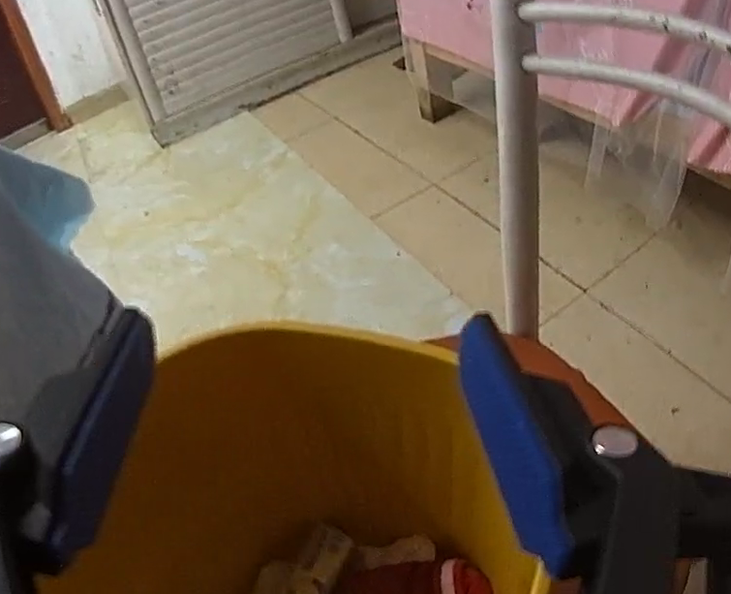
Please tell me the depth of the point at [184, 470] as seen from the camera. 32.5 cm
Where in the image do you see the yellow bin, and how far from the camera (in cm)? [296, 376], 31.1 cm
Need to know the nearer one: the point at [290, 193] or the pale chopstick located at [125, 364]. Pale chopstick not visible
